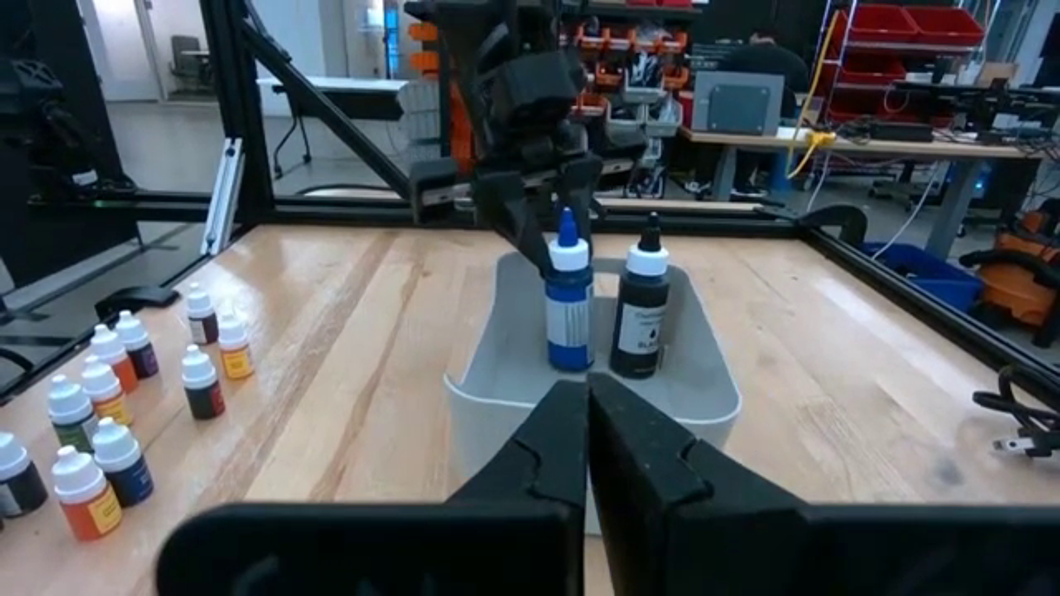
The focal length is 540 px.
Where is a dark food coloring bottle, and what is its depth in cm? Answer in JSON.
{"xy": [646, 283], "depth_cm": 36.4}
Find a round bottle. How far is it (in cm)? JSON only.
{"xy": [72, 413], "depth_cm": 29.5}
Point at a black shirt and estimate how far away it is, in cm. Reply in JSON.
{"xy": [764, 58], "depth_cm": 213.5}
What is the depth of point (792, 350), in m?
0.451
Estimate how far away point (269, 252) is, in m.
0.604
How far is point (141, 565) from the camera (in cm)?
24.5
